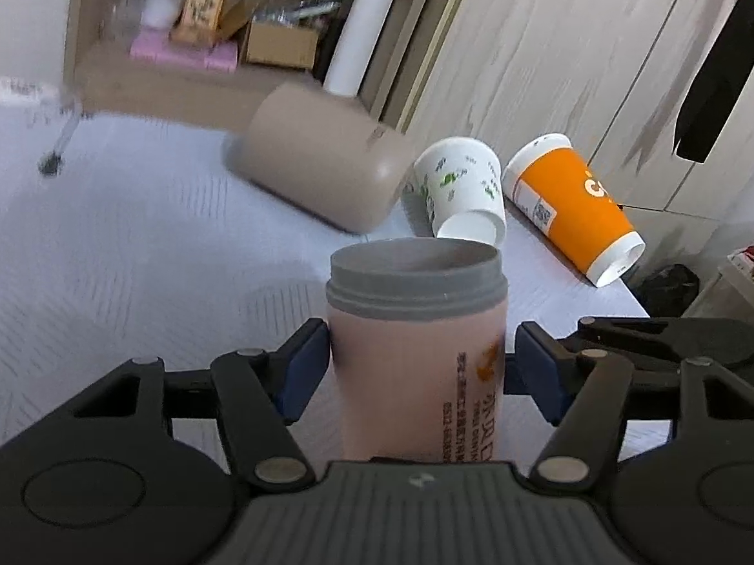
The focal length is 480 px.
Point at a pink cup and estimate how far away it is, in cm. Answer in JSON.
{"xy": [417, 310], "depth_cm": 12.4}
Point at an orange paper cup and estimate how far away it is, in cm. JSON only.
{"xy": [547, 179], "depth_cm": 42.3}
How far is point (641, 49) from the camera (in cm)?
73.5
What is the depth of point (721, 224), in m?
1.27
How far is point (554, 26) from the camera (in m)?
0.66
